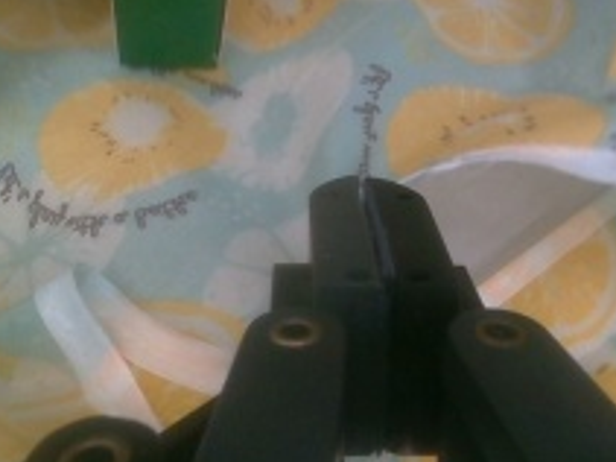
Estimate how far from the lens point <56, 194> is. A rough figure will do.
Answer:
6 inches
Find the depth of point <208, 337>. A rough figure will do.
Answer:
6 inches
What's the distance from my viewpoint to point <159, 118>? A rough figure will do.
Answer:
7 inches
